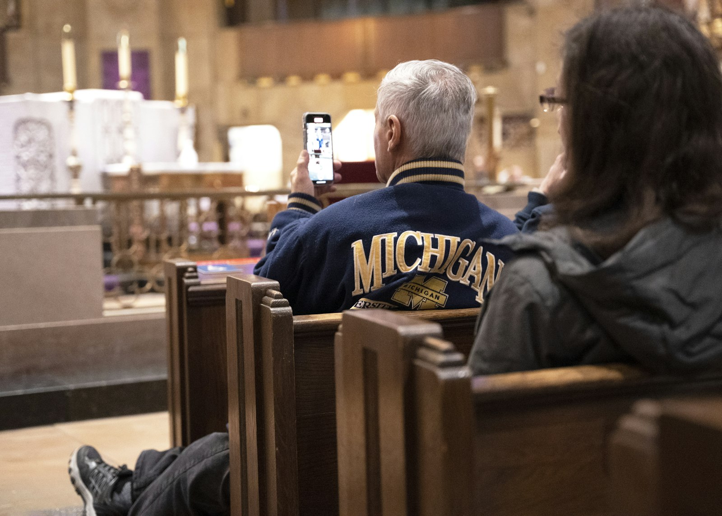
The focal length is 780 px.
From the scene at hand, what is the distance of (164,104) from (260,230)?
6.20ft

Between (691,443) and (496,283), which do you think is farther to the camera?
(496,283)

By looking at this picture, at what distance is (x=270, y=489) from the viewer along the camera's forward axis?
67.7 inches

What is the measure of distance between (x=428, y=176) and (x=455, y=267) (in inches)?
8.8

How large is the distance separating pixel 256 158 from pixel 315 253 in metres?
11.6

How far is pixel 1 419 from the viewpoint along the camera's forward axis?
3.85m

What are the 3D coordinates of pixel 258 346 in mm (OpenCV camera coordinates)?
(-225, 193, 1712)

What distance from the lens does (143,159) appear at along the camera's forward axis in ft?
25.0

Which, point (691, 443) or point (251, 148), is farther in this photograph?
point (251, 148)

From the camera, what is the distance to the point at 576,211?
1.10m

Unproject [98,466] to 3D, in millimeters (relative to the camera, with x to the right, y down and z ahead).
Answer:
(-845, 669, 2516)

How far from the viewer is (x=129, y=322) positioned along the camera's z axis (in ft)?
14.3

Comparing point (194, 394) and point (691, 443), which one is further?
point (194, 394)

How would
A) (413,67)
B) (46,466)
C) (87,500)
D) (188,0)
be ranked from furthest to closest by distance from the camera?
(188,0), (46,466), (87,500), (413,67)

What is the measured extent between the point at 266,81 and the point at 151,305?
27.6 ft

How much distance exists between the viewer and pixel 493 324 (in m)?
1.09

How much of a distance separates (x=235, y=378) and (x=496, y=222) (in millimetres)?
734

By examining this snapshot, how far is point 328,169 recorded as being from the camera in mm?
2248

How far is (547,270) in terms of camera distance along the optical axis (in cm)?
107

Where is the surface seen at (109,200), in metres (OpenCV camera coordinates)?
(-1.51, -0.34, 4.71)

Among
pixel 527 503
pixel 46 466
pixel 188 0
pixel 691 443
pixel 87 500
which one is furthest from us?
pixel 188 0

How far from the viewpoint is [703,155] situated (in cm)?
107

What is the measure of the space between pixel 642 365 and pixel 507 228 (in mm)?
894
